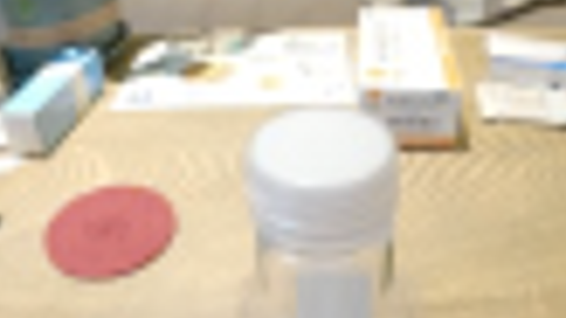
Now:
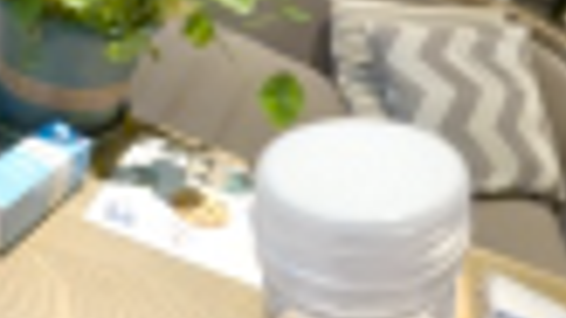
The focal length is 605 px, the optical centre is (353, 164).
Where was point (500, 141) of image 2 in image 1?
out of view
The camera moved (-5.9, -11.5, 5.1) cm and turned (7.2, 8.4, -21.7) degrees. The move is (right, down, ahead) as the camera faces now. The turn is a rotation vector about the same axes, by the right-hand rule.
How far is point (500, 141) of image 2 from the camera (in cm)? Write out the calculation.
Match in image 1: out of view, so can't triangulate
Depth ≈ 123.7 cm
